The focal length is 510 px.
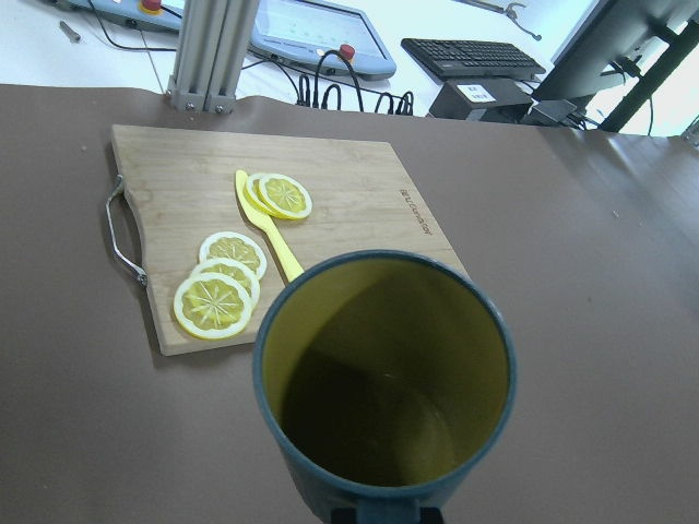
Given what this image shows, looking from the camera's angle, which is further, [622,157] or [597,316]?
[622,157]

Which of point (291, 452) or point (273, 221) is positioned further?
point (273, 221)

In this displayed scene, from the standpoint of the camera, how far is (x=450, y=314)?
17.7cm

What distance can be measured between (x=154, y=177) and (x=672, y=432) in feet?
2.000

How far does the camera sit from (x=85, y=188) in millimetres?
451

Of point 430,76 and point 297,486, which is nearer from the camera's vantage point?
point 297,486

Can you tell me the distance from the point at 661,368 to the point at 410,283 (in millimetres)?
595

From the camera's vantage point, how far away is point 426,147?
72.6 cm

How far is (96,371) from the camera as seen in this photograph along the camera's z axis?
1.174 ft

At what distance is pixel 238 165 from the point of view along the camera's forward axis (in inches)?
20.63

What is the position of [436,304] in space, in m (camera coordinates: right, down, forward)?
(0.030, 0.014, 0.179)

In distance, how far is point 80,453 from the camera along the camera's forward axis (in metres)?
0.323

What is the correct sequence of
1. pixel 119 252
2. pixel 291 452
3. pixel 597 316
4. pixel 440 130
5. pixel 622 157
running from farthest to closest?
pixel 622 157 > pixel 440 130 > pixel 597 316 > pixel 119 252 > pixel 291 452

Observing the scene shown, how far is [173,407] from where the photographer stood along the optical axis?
1.195 ft

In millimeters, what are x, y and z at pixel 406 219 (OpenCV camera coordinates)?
(65, -52, 583)

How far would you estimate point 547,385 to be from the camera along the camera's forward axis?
531mm

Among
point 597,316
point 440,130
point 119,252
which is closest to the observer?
point 119,252

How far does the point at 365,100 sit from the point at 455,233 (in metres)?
0.370

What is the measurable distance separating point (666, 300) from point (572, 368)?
0.924 ft

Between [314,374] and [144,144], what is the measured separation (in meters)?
0.373

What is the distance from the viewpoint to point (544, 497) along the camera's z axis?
44.4cm

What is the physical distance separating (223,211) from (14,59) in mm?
430

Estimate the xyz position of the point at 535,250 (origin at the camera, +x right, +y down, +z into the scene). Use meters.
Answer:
(0.248, -0.020, 0.680)
